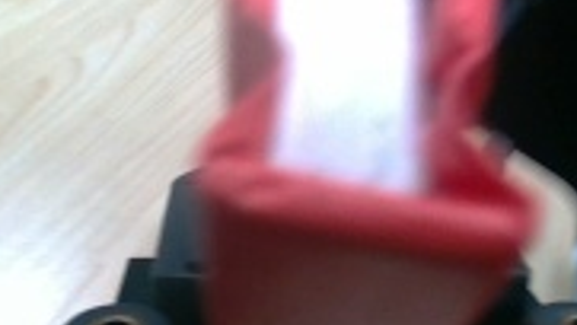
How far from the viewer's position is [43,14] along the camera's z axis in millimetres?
432

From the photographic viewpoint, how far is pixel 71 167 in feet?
1.153

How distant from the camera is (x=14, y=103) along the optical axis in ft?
1.198

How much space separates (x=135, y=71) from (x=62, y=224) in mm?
141

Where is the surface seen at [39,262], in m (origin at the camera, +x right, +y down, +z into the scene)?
(-0.112, 0.045, 0.302)

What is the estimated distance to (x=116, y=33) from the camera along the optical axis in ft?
1.486

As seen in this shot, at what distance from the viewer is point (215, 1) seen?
0.541 m

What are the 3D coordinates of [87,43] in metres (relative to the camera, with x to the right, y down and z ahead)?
(-0.126, -0.075, 0.431)

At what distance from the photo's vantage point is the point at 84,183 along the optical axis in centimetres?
34.8

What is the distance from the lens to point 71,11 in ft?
1.465

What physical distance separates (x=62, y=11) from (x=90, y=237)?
7.22 inches

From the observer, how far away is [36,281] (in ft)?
0.965

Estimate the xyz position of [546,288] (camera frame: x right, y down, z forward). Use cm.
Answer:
(17.0, 8.4, 46.7)

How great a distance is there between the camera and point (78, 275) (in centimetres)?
30.7
